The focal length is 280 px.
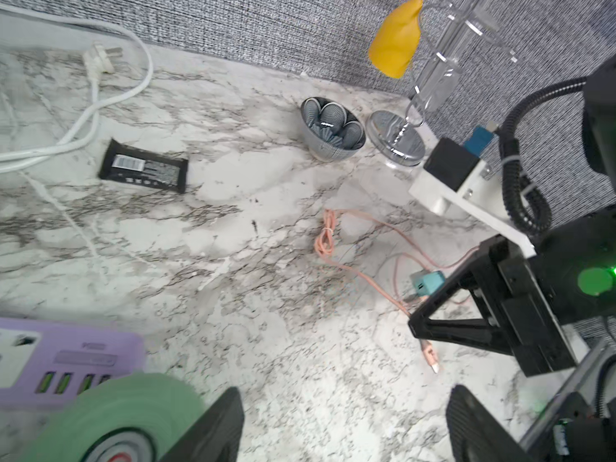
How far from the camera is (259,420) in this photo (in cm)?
25.0

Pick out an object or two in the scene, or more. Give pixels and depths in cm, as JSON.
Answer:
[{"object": "mint-green meat grinder", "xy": [111, 431], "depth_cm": 13.5}, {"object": "small connector", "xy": [430, 357], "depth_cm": 33.9}, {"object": "purple power strip", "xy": [16, 357], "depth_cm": 20.4}]

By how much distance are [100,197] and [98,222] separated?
2.8 cm

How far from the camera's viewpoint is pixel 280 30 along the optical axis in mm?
565

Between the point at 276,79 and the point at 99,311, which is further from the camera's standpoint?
the point at 276,79

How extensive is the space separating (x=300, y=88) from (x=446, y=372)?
1.743ft

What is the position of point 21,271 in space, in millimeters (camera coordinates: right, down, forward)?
(-230, 32, 258)

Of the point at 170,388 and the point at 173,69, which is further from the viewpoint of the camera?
the point at 173,69

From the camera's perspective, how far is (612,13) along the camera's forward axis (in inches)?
17.49

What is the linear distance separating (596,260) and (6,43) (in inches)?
23.82

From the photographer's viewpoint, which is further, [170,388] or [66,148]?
[66,148]

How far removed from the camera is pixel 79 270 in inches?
10.67

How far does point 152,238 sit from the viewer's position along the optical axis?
309mm

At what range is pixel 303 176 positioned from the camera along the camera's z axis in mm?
437

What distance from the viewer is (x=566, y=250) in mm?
143

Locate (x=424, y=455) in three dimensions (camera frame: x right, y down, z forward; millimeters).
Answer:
(123, 220, 275)

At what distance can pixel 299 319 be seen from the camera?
0.31 m

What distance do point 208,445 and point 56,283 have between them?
255 millimetres
